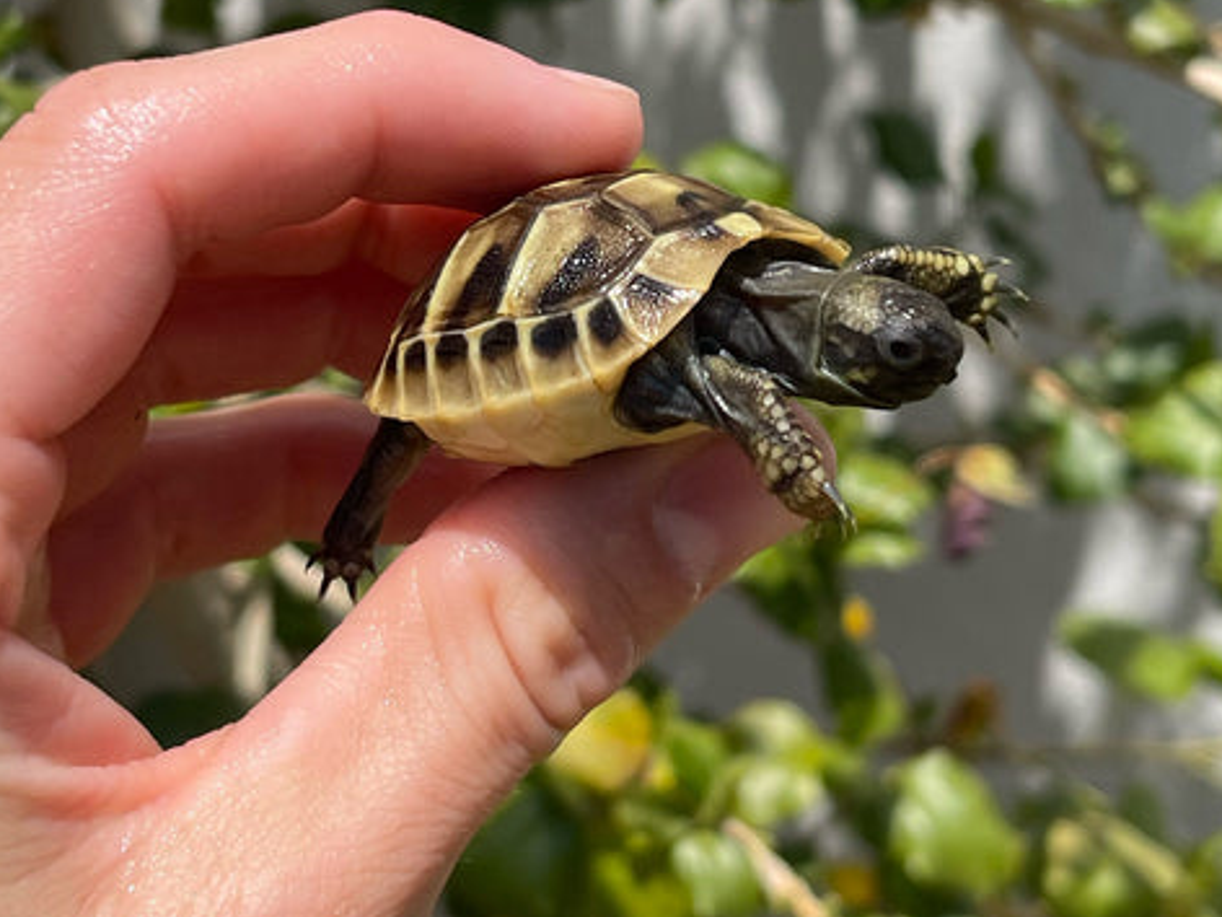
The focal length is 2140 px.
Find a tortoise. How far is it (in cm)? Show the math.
Position in the image: (653, 340)
Opposite edges: (368, 387), (1005, 283)
Size in pixels = sqrt((1005 - 368)^2 + (387 - 283)^2) = 645 px
Physical size: about 5.4 cm
Depth = focal length * physical size / size in pixels = 2140 * 5.4 / 645 = 17.9 cm
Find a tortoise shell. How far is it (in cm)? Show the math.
Position in the image: (568, 309)
Opposite edges: (381, 413), (754, 200)
Size in pixels = sqrt((754 - 381)^2 + (413 - 200)^2) = 430 px
Physical size: about 3.6 cm
Depth = focal length * physical size / size in pixels = 2140 * 3.6 / 430 = 17.9 cm
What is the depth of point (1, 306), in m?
0.163
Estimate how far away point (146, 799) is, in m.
0.160
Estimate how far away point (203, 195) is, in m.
0.178
